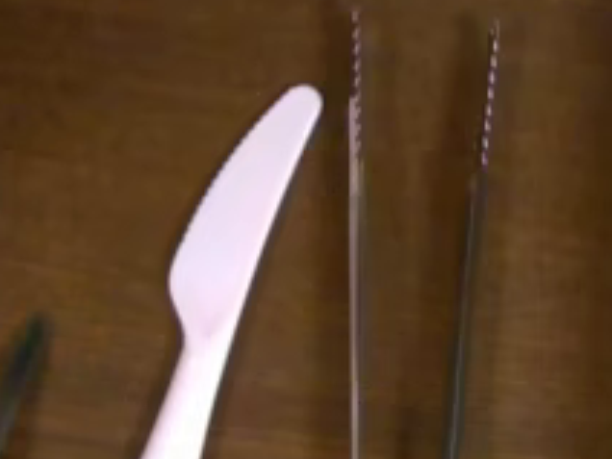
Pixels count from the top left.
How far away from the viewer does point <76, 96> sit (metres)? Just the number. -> 0.293
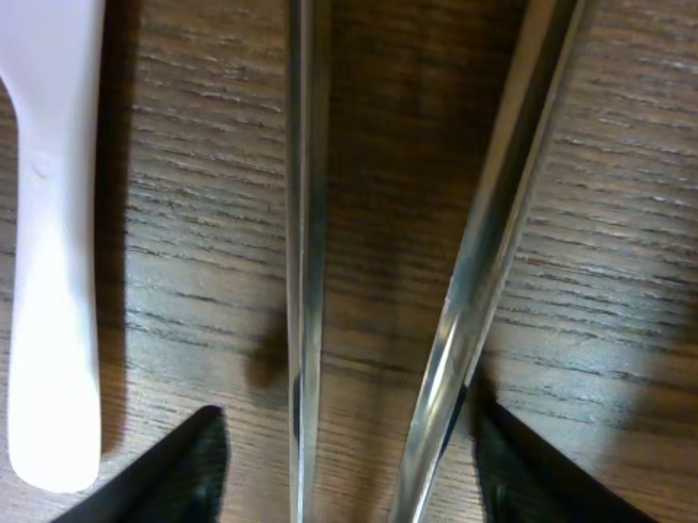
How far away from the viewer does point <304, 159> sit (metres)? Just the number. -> 0.077
